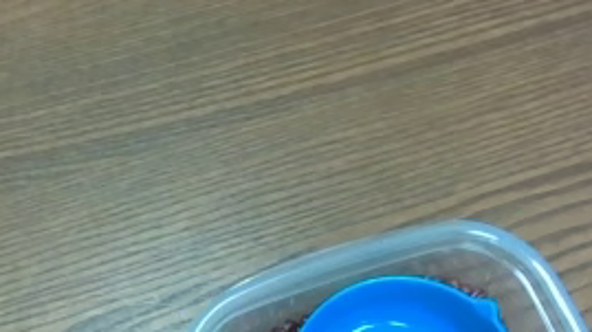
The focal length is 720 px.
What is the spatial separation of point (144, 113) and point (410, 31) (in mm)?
160

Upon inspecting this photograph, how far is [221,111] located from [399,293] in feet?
0.525

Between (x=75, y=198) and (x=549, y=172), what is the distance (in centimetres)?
25.0

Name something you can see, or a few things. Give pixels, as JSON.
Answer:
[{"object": "clear plastic tub", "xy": [568, 328]}]

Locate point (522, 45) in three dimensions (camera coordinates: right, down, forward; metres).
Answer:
(0.124, -0.066, 0.441)

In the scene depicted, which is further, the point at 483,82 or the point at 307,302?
the point at 483,82

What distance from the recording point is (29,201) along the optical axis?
36.2 cm

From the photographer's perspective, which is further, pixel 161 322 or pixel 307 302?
pixel 161 322

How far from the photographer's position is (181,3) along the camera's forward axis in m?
0.427

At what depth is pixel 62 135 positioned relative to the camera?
38.1 cm

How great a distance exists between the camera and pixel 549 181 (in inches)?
15.91

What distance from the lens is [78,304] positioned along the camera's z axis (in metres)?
0.341

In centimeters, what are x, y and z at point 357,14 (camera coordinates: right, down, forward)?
(3.3, -8.6, 43.7)

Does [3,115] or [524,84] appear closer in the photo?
[3,115]

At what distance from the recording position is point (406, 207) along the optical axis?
387 mm

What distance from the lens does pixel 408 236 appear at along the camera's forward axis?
30.1cm

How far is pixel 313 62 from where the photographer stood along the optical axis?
1.376 ft

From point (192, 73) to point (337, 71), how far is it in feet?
0.267
